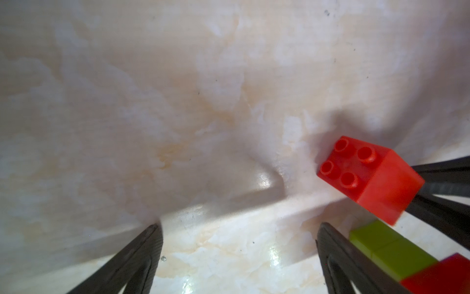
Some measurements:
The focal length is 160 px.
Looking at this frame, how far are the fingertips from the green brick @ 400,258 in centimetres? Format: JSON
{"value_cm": 12.0}
